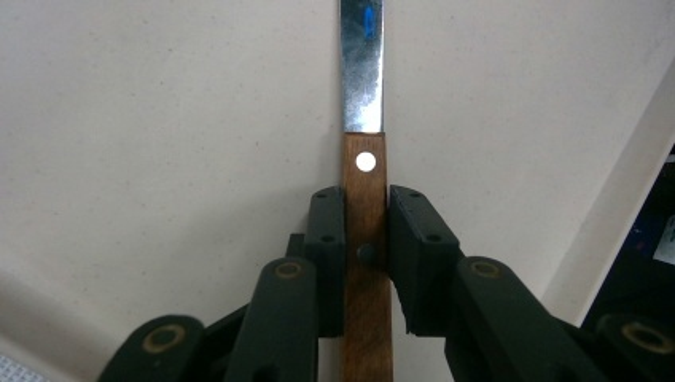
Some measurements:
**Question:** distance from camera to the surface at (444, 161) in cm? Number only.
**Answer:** 12.9

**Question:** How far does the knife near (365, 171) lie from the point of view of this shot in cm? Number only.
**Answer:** 9.2

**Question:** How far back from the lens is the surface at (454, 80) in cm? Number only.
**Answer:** 13.2

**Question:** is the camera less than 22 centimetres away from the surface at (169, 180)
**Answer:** yes

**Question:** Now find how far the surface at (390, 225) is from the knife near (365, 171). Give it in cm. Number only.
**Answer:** 1.6

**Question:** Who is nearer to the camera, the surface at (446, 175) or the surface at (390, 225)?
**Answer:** surface at (390, 225)

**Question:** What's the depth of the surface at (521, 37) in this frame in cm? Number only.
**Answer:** 14.4

